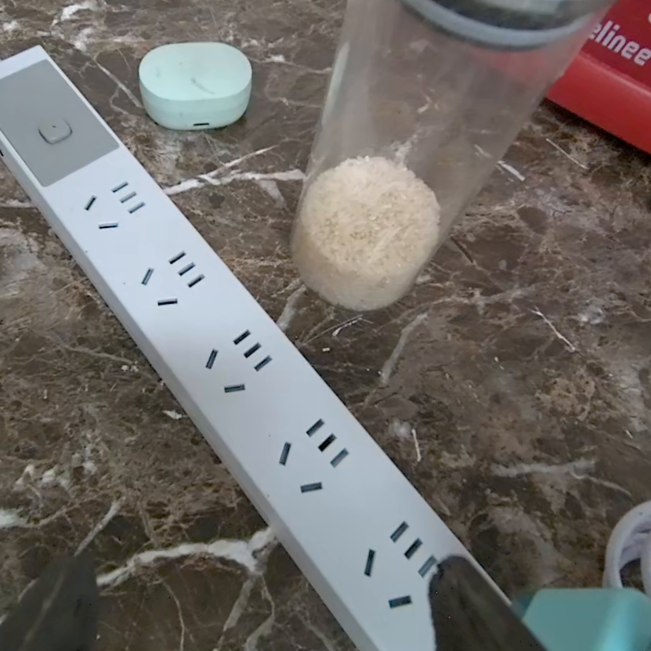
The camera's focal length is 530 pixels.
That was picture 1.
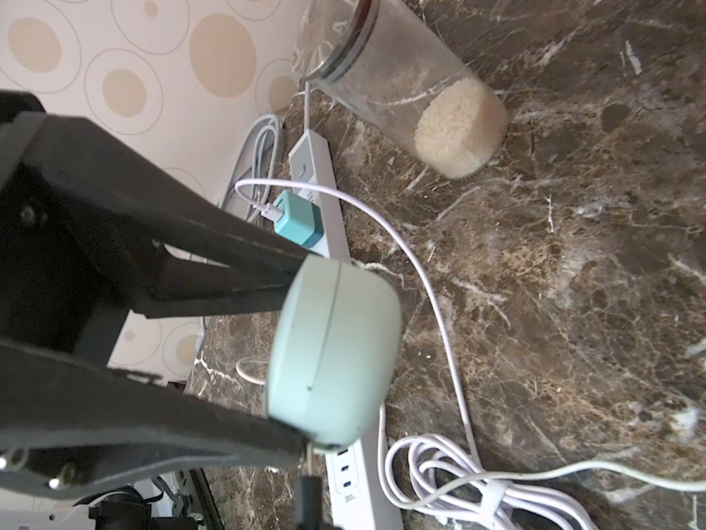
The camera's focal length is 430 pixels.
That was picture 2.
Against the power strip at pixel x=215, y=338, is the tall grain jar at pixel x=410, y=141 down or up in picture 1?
up
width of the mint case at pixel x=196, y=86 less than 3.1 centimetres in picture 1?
no
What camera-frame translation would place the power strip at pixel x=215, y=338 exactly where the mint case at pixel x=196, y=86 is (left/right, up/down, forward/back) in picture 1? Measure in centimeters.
left by 1.5 centimetres, up by 11.5 centimetres and forward by 6.8 centimetres
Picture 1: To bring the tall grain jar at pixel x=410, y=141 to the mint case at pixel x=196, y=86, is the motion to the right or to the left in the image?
left
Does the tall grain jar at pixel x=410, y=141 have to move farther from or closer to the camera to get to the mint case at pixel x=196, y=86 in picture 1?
farther
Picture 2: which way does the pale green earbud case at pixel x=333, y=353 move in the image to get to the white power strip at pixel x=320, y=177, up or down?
up
